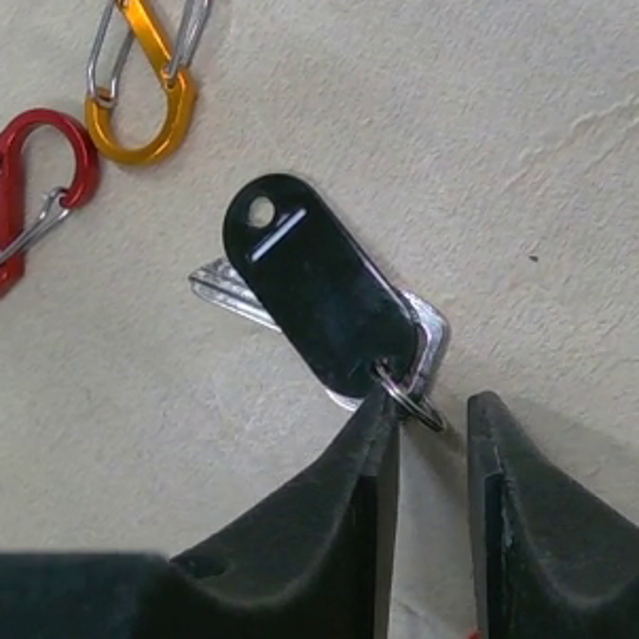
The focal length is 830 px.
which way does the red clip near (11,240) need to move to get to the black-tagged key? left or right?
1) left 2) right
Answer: 2
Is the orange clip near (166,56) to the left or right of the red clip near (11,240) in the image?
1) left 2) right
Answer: 2
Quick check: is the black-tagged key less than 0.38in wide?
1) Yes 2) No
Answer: 2
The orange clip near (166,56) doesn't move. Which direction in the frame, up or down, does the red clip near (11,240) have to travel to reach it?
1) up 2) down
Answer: 1
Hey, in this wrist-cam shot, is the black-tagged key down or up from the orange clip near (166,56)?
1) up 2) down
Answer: 2
